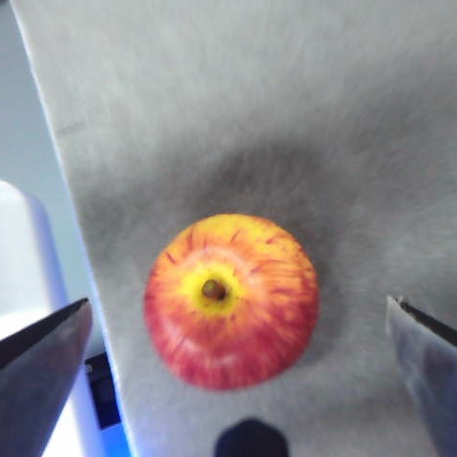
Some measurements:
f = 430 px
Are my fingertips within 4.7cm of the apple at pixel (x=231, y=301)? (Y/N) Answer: Y
